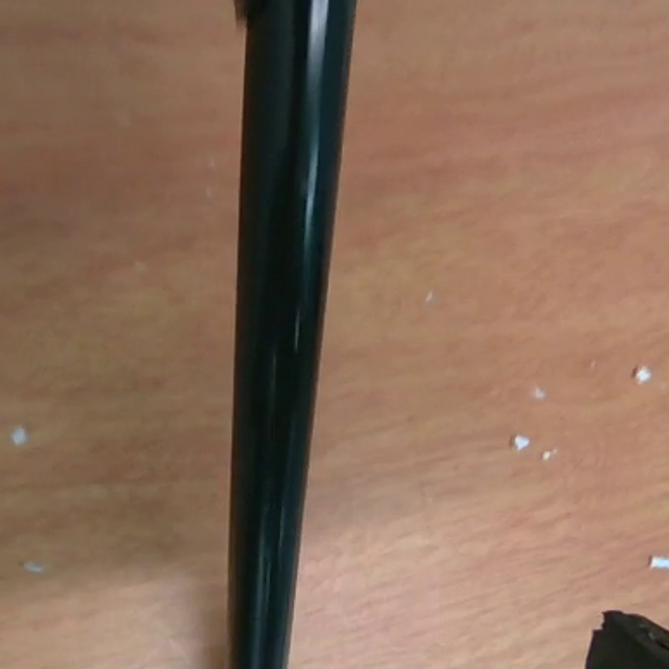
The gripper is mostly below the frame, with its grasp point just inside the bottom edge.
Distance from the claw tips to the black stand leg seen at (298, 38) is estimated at 8cm.
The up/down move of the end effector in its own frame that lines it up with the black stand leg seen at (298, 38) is 8cm up.
